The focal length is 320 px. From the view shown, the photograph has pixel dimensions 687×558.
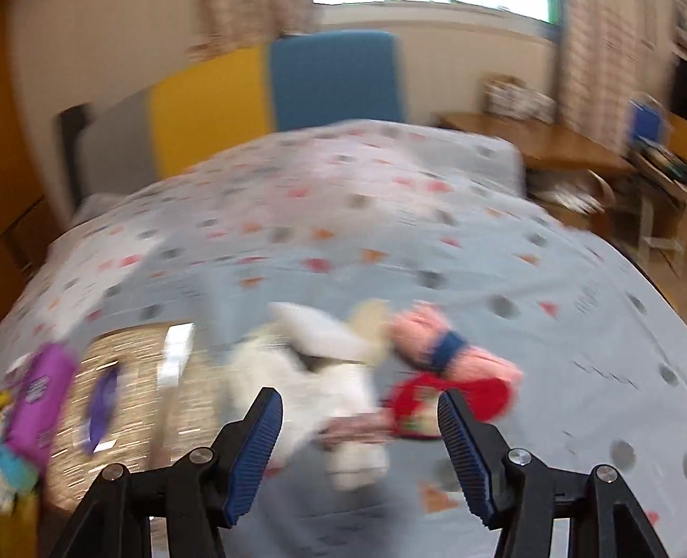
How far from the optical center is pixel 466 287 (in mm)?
364

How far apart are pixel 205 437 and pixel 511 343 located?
298mm

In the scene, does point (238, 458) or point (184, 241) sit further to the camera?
point (184, 241)

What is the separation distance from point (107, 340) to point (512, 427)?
1.192ft

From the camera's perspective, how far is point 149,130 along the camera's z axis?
2.616 feet

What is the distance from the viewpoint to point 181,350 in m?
0.221

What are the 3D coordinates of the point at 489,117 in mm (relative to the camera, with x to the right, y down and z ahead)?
(533, -620, 1003)

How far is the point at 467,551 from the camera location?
0.153 metres

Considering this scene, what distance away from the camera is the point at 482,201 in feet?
1.695

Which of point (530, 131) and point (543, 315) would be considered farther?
point (530, 131)

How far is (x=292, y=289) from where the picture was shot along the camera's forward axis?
397mm

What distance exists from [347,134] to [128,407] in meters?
0.692

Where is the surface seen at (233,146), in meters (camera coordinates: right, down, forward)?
(-0.322, -0.389, 0.839)

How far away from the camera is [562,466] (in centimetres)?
18.5

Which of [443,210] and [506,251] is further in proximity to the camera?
[443,210]

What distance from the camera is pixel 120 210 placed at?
73.5 centimetres

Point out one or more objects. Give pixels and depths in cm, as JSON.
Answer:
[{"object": "white plush toy", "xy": [315, 386], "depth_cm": 24.6}, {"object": "pink-and-red stuffed doll", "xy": [450, 371], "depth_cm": 24.7}]

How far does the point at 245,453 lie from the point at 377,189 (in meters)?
0.446
